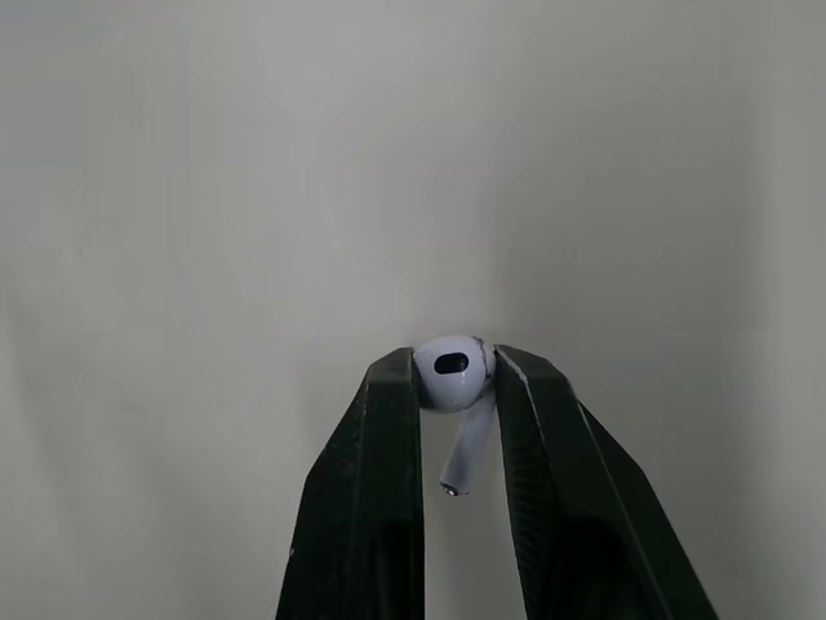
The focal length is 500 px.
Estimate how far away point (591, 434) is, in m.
0.069
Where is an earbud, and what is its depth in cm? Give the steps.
Position in the image: (457, 364)
Edge pixels: (450, 336), (477, 467)
Size in pixels = √((477 − 450)² + (467 − 336)²) = 134 px
True size ≈ 2.6 cm
Depth = focal length × true size / size in pixels = 500 × 2.6 / 134 = 9.7 cm
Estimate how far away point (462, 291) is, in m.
0.107
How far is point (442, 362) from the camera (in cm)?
9.4
